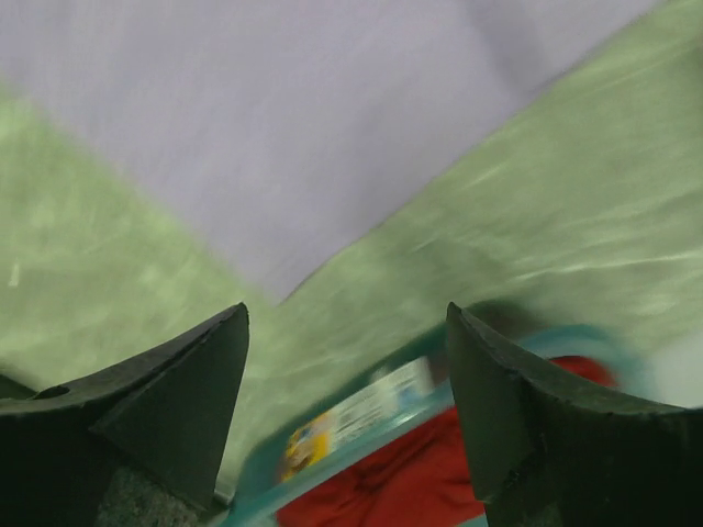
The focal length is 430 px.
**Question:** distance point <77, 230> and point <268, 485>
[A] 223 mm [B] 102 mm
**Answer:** [A]

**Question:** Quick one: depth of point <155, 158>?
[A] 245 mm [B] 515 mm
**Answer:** [A]

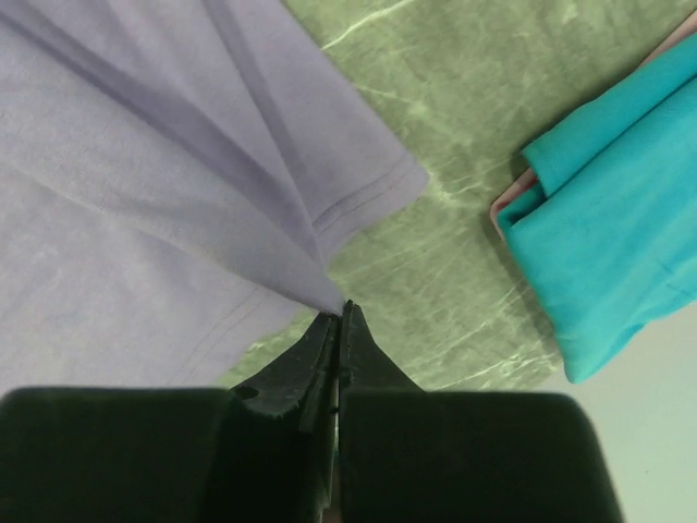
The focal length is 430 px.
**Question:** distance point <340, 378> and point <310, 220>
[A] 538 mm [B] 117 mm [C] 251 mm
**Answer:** [B]

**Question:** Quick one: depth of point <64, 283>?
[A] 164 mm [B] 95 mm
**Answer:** [A]

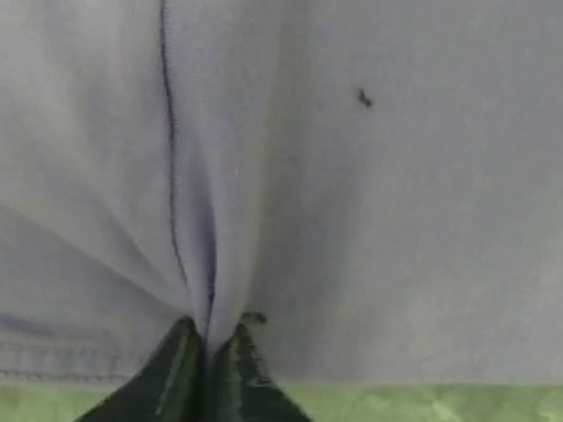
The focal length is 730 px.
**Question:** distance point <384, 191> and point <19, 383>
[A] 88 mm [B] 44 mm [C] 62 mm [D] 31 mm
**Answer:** [A]

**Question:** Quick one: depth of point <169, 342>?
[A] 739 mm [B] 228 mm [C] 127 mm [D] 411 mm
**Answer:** [C]

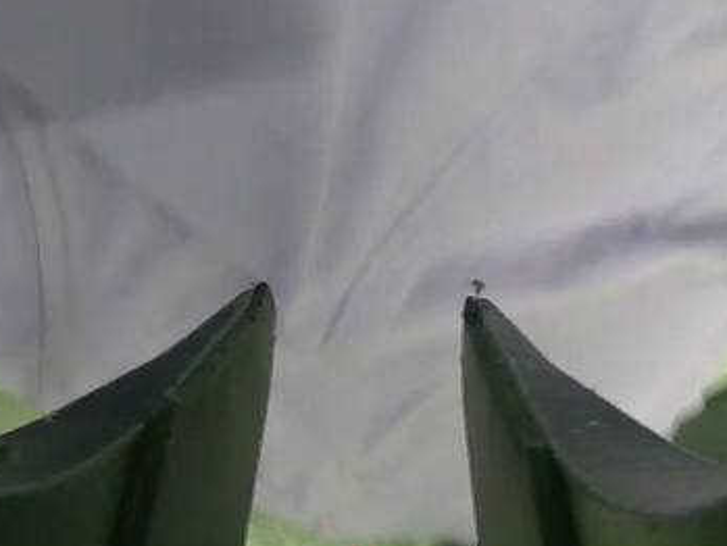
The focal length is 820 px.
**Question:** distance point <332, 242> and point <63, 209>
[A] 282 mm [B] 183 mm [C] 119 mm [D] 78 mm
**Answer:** [D]

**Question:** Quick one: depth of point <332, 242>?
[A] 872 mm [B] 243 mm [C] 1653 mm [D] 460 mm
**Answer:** [B]

